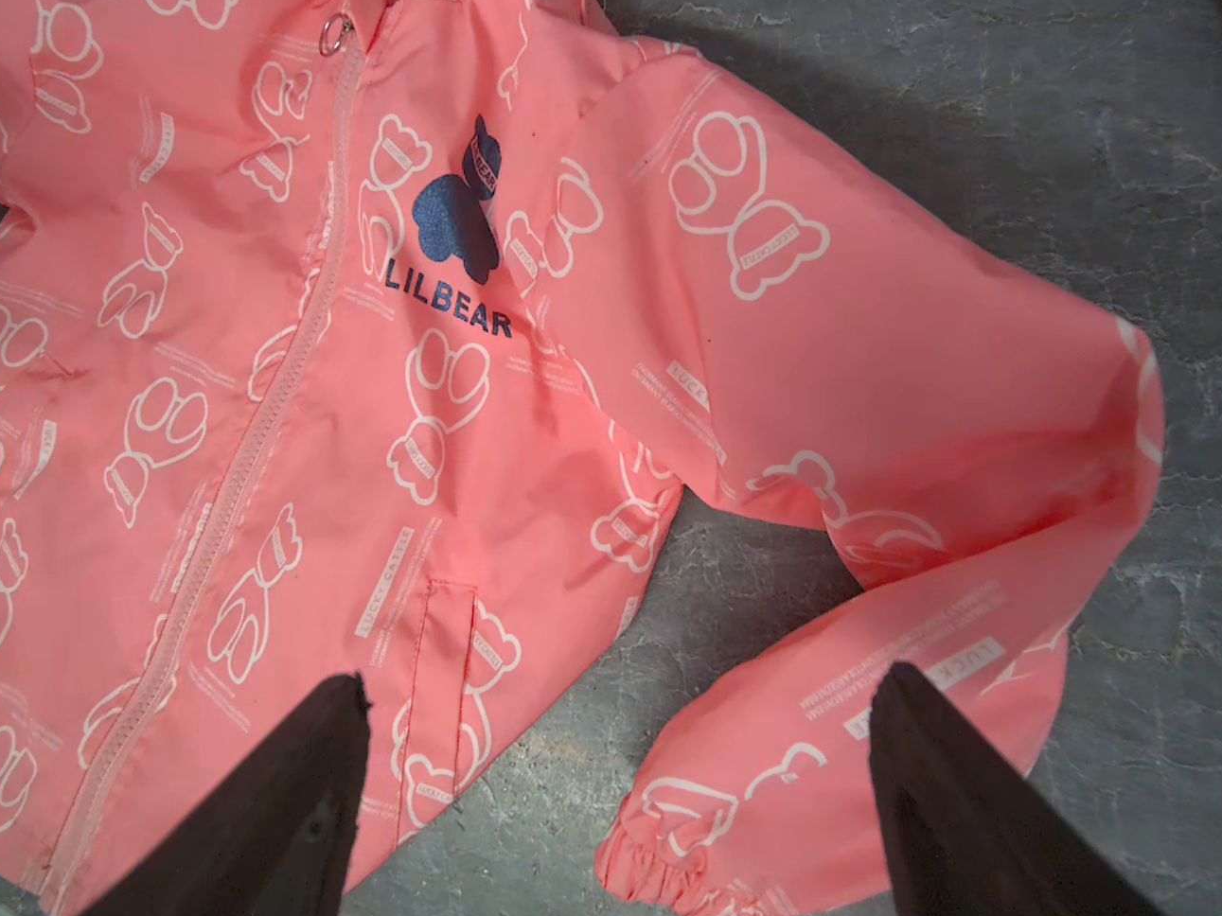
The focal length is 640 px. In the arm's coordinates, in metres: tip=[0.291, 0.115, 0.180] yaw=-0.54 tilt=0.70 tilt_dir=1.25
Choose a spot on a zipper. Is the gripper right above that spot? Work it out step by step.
Zipper: pixel (254, 449)
Where the gripper would land: (690, 602)
Offset right in the image ≈ -0.200 m
Offset up in the image ≈ 0.060 m
Image right, in the arm's axes = (cos(yaw), sin(yaw)) = (cos(-0.54), sin(-0.54)) = (0.858, -0.514)
Image up, in the arm's axes = (-sin(yaw), cos(yaw)) = (0.514, 0.858)
Move = offset right * image right + offset up * image up = -0.200 * (0.858, -0.514) + 0.060 * (0.514, 0.858) = (-0.141, 0.154) m
Goal = tip + move = (0.291, 0.115) + (-0.141, 0.154) = (0.150, 0.269) m
Length of the move = sqrt((-0.141)^2 + 0.154^2) = 0.209 m
Lined up (within 0.02 m)? 0.209 >= 0.02, so no
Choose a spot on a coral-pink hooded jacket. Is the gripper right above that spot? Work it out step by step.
Coral-pink hooded jacket: pixel (424, 273)
Where the gripper would land: (690, 602)
Offset right in the image ≈ -0.115 m
Offset up in the image ≈ 0.132 m
Image right, in the arm's axes = (cos(yaw), sin(yaw)) = (cos(-0.54), sin(-0.54)) = (0.858, -0.514)
Image up, in the arm's axes = (-sin(yaw), cos(yaw)) = (0.514, 0.858)
Move = offset right * image right + offset up * image up = -0.115 * (0.858, -0.514) + 0.132 * (0.514, 0.858) = (-0.031, 0.172) m
Goal = tip + move = (0.291, 0.115) + (-0.031, 0.172) = (0.260, 0.287) m
Length of the move = sqrt((-0.031)^2 + 0.172^2) = 0.175 m
Lined up (within 0.02 m)? 0.175 >= 0.02, so no
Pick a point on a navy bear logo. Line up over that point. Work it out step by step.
Navy bear logo: pixel (449, 205)
Where the gripper would land: (690, 602)
Offset right in the image ≈ -0.099 m
Offset up in the image ≈ 0.156 m
Image right, in the arm's axes = (cos(yaw), sin(yaw)) = (cos(-0.54), sin(-0.54)) = (0.858, -0.514)
Image up, in the arm's axes = (-sin(yaw), cos(yaw)) = (0.514, 0.858)
Move = offset right * image right + offset up * image up = -0.099 * (0.858, -0.514) + 0.156 * (0.514, 0.858) = (-0.005, 0.185) m
Goal = tip + move = (0.291, 0.115) + (-0.005, 0.185) = (0.286, 0.300) m
Length of the move = sqrt((-0.005)^2 + 0.185^2) = 0.185 m
Lined up before moving (within 0.02 m)? 0.185 >= 0.02, so no
